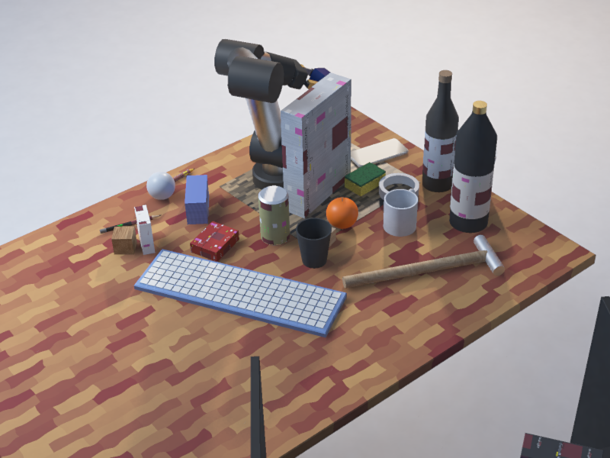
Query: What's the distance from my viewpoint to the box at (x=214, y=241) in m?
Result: 2.24
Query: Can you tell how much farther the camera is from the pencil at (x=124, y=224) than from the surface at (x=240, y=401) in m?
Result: 0.42
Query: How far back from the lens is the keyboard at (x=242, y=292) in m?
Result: 2.12
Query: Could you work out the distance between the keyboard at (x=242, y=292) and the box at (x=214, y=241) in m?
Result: 0.17
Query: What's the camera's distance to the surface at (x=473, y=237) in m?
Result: 2.28
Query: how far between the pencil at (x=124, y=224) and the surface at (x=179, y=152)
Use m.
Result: 1.49
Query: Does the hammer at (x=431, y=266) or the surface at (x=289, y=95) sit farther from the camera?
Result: surface at (x=289, y=95)
